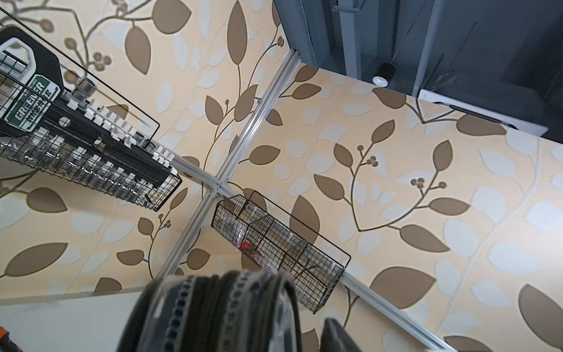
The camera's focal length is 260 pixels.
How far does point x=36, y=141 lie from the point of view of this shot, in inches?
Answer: 12.4 in.
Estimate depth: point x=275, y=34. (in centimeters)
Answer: 88.5 cm.
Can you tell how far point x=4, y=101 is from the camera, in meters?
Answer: 0.276 m.
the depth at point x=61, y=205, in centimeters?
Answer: 50.8 cm.
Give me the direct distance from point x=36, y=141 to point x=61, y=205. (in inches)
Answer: 10.3 in.
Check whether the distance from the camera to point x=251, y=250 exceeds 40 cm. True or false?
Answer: True.
